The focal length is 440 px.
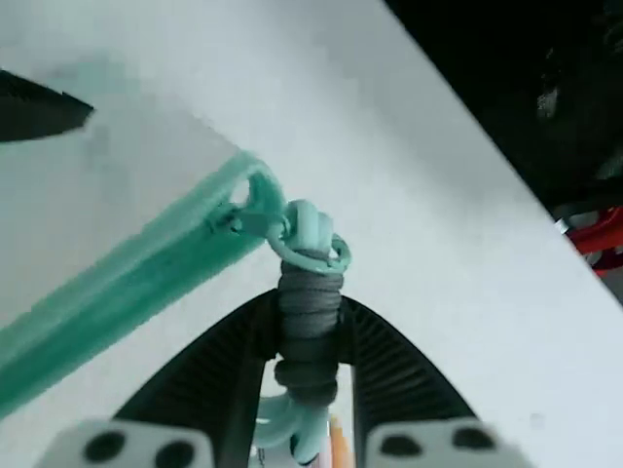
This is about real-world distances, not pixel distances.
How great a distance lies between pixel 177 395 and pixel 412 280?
29.6 centimetres

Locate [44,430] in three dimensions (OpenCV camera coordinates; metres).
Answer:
(-0.155, 0.109, 0.244)

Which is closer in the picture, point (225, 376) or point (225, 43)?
point (225, 376)

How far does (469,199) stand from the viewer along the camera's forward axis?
41.3 cm

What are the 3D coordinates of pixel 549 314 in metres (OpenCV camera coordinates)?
(0.211, 0.074, 0.409)

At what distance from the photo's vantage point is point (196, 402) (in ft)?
0.28

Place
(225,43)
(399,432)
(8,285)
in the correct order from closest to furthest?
(399,432) → (8,285) → (225,43)

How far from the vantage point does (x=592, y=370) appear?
16.10 inches

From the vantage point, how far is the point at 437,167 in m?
0.41

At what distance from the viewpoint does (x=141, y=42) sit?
0.33m

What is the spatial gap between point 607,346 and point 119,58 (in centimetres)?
49.6

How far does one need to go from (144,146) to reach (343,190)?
154 mm

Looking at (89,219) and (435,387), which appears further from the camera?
(89,219)

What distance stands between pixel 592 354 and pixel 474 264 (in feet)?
0.48

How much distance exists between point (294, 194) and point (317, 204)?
2.0cm

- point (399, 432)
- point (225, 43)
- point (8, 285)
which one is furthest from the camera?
point (225, 43)

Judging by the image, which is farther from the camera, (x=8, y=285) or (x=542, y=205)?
(x=542, y=205)

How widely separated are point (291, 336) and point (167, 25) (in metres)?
0.31

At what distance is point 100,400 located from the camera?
0.844 ft

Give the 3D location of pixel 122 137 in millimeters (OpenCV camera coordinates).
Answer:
(-139, -67, 305)

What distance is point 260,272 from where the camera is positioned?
1.032 ft

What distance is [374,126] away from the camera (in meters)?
0.39

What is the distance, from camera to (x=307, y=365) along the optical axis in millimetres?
122
